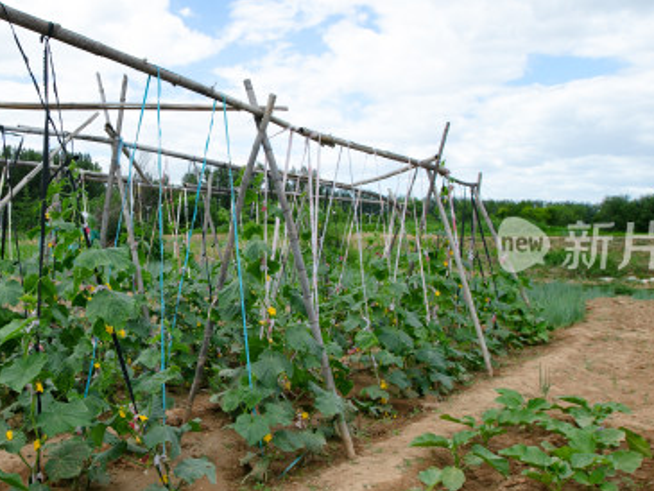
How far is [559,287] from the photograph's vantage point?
11952 millimetres

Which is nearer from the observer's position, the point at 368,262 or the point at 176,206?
the point at 368,262

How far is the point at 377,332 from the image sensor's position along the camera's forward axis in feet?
17.0

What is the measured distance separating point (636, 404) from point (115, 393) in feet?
14.8

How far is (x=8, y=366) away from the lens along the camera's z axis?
2.29m

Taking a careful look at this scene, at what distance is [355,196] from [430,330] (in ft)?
4.99

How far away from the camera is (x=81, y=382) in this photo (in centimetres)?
307

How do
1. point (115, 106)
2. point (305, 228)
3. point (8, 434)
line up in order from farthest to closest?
point (305, 228)
point (115, 106)
point (8, 434)

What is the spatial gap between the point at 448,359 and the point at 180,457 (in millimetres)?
3769

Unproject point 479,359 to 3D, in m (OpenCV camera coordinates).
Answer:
(1.50, 1.20, 7.08)

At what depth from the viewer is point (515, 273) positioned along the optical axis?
989 cm

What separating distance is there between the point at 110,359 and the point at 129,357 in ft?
1.84

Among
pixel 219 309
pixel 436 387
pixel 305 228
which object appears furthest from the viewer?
pixel 305 228

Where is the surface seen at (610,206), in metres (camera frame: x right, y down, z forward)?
(9.95, -1.41, 26.02)

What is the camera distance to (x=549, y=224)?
25.0 meters

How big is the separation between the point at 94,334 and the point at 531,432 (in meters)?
3.21

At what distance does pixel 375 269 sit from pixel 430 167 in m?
1.37

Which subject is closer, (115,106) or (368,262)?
(115,106)

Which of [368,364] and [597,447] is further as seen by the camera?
[368,364]

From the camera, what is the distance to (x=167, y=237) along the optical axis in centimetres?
1025

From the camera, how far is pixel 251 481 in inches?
138

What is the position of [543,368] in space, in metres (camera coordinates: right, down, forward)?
(2.10, 1.26, 7.04)

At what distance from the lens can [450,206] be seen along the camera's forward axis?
7.37 meters
